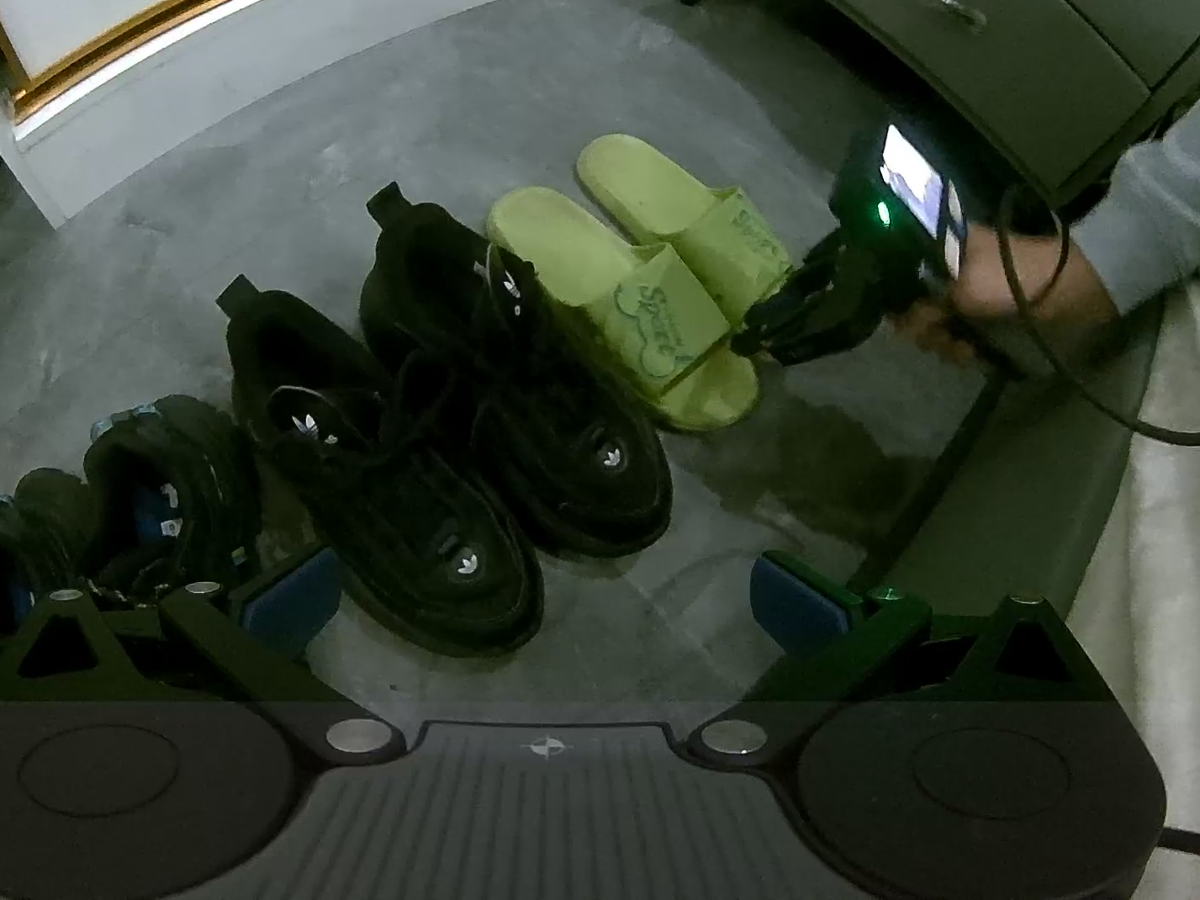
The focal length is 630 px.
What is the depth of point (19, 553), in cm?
25.4
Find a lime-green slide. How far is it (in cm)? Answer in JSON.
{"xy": [635, 305], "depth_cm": 39.0}
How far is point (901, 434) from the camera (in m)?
0.451
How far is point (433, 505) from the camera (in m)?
0.317
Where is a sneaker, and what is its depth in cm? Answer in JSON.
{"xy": [560, 442], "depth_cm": 34.2}
